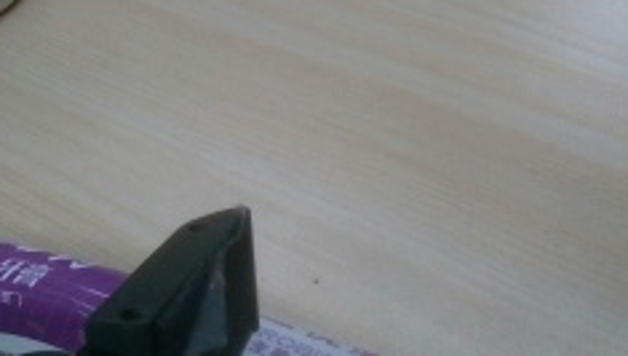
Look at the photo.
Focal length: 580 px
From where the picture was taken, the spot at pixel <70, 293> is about thirteen centimetres away.
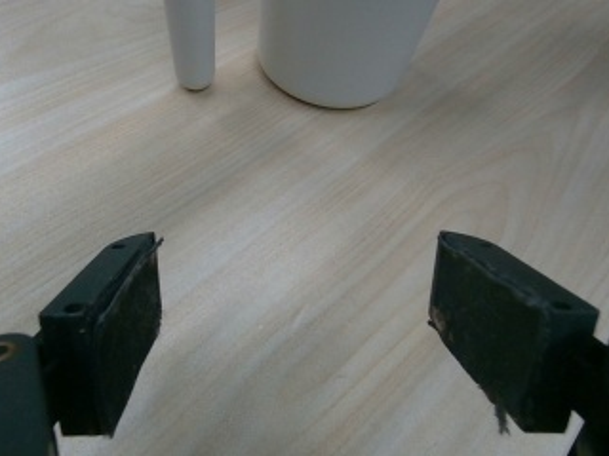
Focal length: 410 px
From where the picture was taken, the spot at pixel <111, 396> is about six centimetres away.
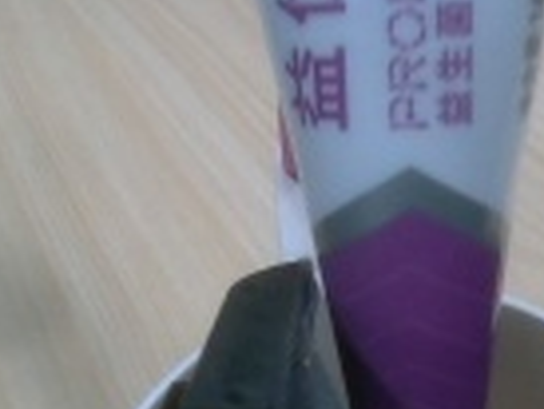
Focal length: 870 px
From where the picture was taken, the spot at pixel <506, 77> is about eight centimetres away.
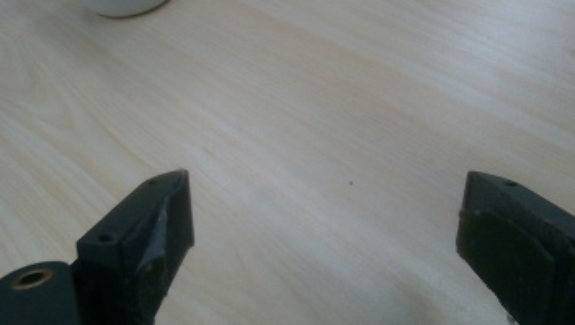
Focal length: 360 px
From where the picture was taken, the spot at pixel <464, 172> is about fifteen centimetres away.
